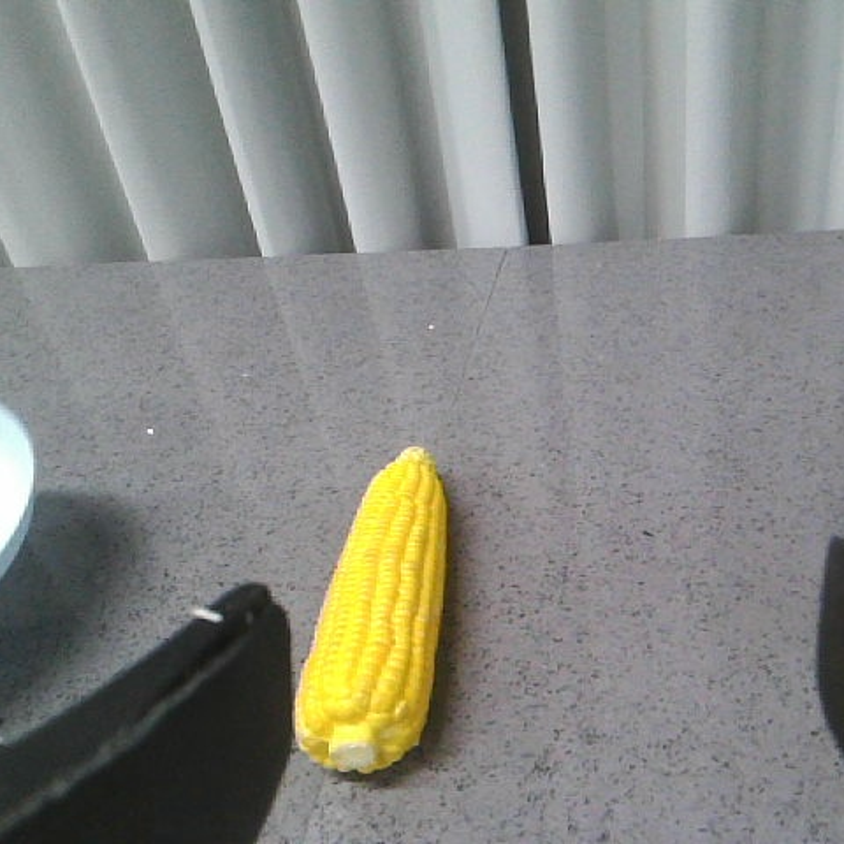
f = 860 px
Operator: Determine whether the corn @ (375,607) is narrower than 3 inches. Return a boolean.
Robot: true
